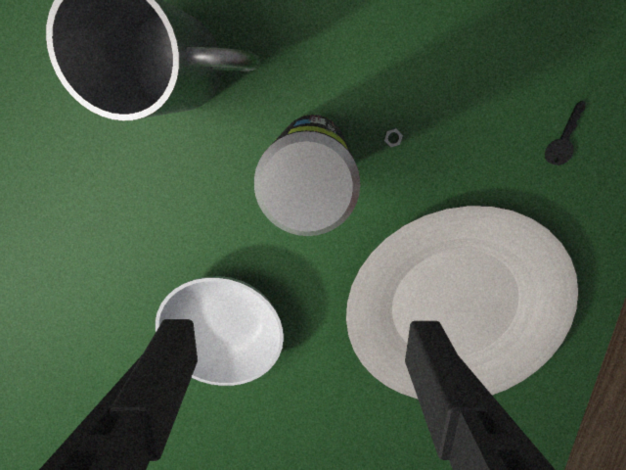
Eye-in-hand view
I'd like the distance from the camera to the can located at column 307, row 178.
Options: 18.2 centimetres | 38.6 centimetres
18.2 centimetres
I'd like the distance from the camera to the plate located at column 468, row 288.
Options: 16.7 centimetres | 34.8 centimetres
34.8 centimetres
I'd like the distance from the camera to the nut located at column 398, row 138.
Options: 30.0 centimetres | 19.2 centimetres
30.0 centimetres
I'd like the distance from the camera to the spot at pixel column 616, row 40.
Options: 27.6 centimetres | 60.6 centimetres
27.6 centimetres
